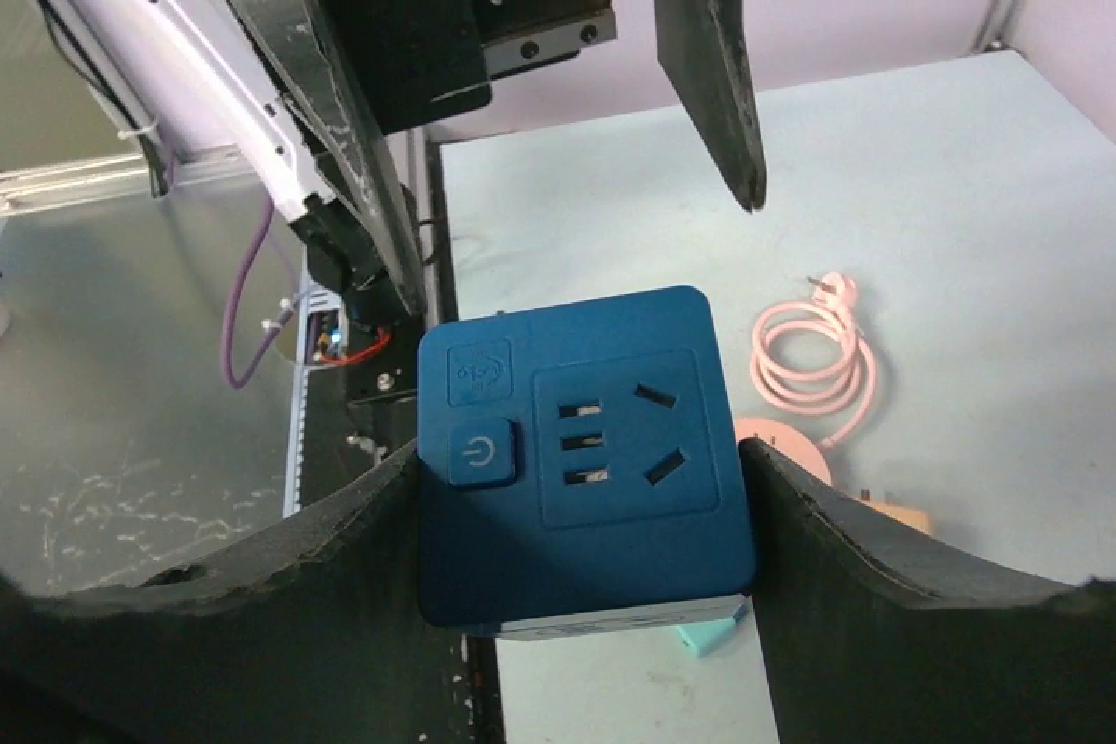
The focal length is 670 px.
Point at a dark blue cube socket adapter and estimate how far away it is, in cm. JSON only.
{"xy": [584, 529], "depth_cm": 11.4}
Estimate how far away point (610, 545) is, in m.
0.113
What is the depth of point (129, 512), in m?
0.516
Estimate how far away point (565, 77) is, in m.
0.791
